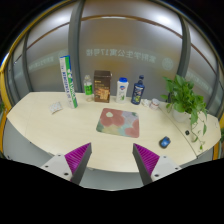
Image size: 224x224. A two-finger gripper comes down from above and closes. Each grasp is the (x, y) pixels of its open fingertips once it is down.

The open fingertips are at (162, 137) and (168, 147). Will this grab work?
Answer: Yes

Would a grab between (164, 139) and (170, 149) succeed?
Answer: No

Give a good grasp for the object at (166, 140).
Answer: [[160, 138], [168, 148]]

